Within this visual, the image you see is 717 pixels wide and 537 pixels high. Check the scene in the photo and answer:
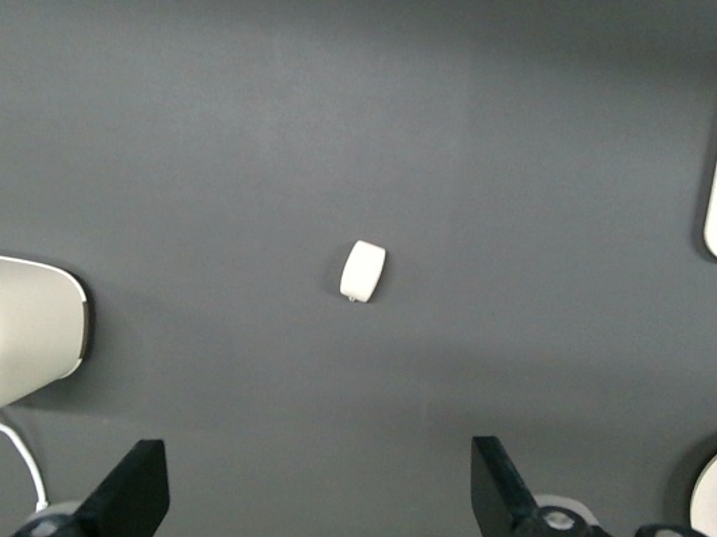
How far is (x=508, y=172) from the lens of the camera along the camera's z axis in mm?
568

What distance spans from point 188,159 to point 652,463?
2.076ft

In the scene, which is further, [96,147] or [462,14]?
[96,147]

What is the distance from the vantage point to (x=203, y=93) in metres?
0.576

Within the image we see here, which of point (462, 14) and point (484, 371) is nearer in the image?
point (462, 14)

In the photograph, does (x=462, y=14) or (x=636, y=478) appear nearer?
(x=462, y=14)

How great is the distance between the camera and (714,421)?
58.7cm

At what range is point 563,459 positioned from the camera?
60.2 cm

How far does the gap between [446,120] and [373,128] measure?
0.079 metres

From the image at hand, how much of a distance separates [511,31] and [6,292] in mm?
570

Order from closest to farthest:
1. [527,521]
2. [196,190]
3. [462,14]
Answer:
[527,521], [462,14], [196,190]

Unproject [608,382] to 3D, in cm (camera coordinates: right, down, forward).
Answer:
(28.2, 12.9, 58.9)

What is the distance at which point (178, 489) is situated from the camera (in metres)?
0.635

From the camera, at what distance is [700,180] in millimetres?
558

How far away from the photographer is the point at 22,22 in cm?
57.9

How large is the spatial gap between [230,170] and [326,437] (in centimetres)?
32.9

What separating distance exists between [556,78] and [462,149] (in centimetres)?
12.1

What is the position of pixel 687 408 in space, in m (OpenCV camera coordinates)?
(0.372, 0.158, 0.587)

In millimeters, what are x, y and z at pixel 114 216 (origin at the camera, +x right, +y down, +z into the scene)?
(-282, -60, 599)

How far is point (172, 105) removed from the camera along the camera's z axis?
22.83 inches

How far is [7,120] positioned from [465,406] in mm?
620

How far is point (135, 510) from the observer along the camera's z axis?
0.129 m

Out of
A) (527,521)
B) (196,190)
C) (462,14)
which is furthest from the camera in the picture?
(196,190)
